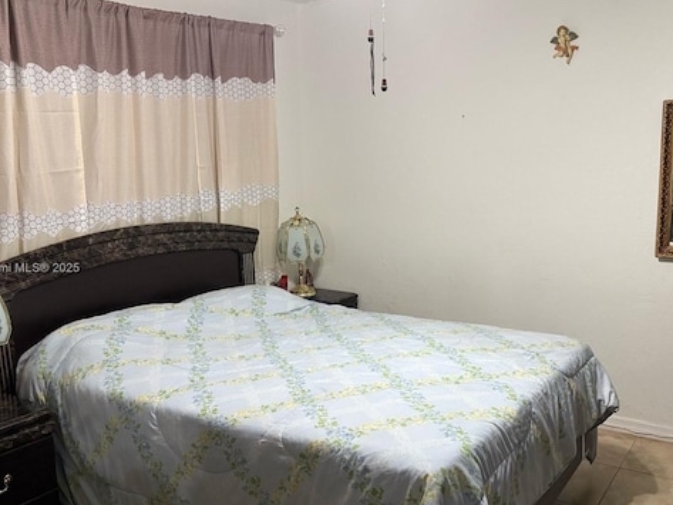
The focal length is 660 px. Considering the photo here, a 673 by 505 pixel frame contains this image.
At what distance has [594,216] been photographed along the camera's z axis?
11.1 feet

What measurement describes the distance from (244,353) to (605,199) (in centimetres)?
200

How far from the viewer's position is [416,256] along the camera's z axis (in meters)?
4.00

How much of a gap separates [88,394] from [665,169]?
9.05 feet

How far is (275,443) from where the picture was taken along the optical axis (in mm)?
1943

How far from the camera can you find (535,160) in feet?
11.6

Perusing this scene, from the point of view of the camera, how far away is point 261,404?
84.2 inches

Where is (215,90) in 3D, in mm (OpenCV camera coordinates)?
(-657, -882, 3623)

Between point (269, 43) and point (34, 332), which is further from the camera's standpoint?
point (269, 43)

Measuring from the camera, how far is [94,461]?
235 centimetres

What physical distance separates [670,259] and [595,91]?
0.92 m

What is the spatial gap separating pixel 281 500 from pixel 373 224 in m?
2.43

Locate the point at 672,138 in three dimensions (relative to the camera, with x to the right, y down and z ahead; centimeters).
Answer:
(161, -55, 314)

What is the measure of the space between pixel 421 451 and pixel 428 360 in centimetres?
79

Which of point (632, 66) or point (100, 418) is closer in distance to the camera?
point (100, 418)

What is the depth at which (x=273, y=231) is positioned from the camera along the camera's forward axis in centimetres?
410

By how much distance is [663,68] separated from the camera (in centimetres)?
313

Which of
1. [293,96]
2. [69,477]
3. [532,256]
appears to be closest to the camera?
[69,477]

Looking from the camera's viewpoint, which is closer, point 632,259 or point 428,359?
point 428,359

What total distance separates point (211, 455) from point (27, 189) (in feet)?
4.89

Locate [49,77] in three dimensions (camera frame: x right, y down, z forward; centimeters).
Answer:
(-123, -75, 287)

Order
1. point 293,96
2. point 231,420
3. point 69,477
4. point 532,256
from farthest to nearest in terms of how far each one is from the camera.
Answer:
1. point 293,96
2. point 532,256
3. point 69,477
4. point 231,420

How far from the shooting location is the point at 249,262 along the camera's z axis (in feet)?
12.6
